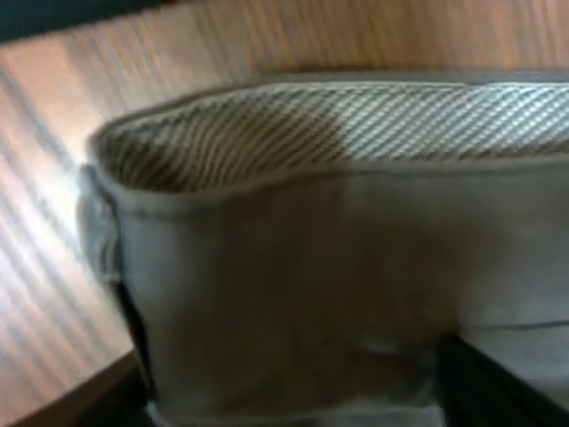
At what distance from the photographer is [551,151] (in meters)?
0.076

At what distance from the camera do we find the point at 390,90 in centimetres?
7.6

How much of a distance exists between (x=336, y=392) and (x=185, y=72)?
82 millimetres

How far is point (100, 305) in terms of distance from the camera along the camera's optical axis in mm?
103

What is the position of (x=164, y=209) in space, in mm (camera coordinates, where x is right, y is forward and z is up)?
(-25, 84, 1)

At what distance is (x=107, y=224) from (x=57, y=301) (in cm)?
3.2

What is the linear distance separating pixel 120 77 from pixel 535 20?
86mm

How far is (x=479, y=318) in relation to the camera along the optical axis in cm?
8.7

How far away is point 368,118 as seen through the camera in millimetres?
78

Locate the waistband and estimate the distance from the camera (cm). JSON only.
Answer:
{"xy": [384, 131], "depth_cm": 7.8}

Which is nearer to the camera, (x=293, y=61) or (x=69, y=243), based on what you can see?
(x=293, y=61)

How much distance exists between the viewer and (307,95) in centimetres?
7.8

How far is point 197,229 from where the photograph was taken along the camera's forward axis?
0.277 feet

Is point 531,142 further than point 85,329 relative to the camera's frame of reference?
No

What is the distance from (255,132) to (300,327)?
46 millimetres

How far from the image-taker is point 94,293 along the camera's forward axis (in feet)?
0.336

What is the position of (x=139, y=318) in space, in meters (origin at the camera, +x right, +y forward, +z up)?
(-0.034, 0.092, -0.024)
